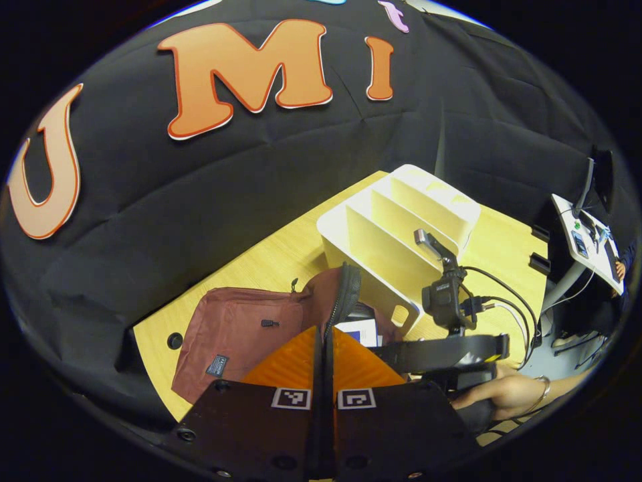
Query: Pick the farther one: point (233, 111) or the cream bookshelf @ (399, 227).
Result: The cream bookshelf @ (399, 227) is the farther one.
Query: Next, the distance between the dark red schoolbag @ (245, 328) and the cream bookshelf @ (399, 227). (in centimetres)
Result: My estimate is 37.4 cm.
Query: What distance is there between point (415, 154) and the light wooden table @ (265, 261)? (in centimetres)
Result: Roughly 83.2 cm.
Query: How far away from the viewer does the light wooden table @ (265, 261) sit? (in centimetres)
Result: About 54.5 cm.
Query: Which one's further back, the dark red schoolbag @ (245, 328) or point (474, 190)?
Result: That would be point (474, 190).
